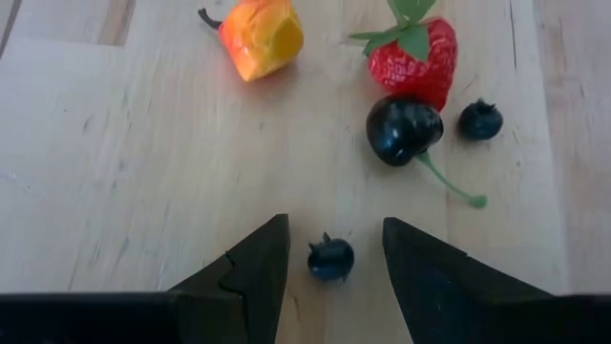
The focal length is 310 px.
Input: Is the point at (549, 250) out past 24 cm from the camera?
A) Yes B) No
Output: B
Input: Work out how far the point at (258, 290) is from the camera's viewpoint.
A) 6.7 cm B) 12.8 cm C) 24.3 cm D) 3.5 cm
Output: A
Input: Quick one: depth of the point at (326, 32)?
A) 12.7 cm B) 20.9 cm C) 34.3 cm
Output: A
